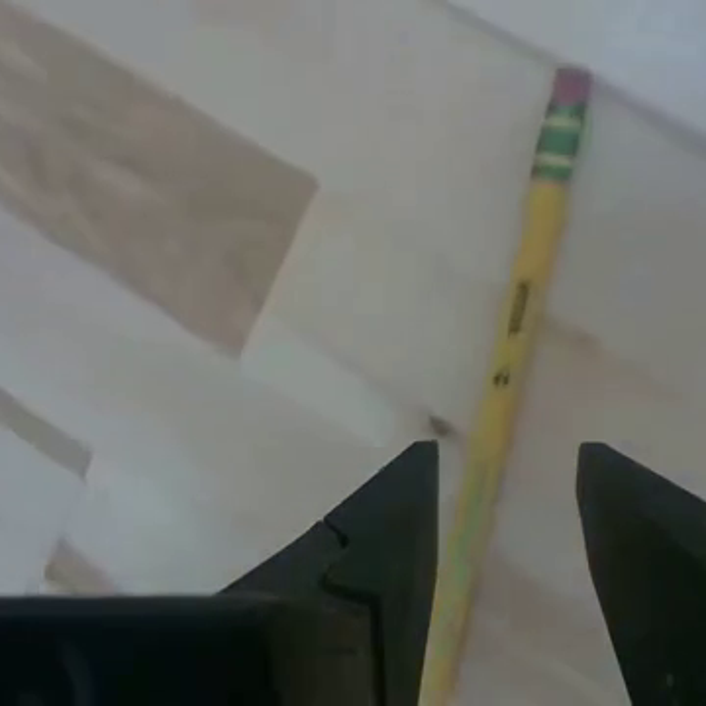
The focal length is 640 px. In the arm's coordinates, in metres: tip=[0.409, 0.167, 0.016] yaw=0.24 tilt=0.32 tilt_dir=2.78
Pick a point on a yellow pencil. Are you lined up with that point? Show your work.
Yellow pencil: at (518, 336)
Where the gripper would land: (533, 421)
Offset right in the image ≈ -0.003 m
Offset up in the image ≈ 0.018 m
Image right, in the arm's axes = (cos(yaw), sin(yaw)) = (cos(0.24), sin(0.24)) = (0.971, 0.238)
Image up, in the arm's axes = (-sin(yaw), cos(yaw)) = (-0.238, 0.971)
Move = offset right × image right + offset up × image up = -0.003 × (0.971, 0.238) + 0.018 × (-0.238, 0.971) = (-0.007, 0.017) m
New position = tip + move = (0.409, 0.167) + (-0.007, 0.017) = (0.402, 0.184) m
Distance to move = √((-0.007)² + 0.017²) = 0.018 m
Lined up (within 0.02 m)? 0.018 < 0.02, so yes
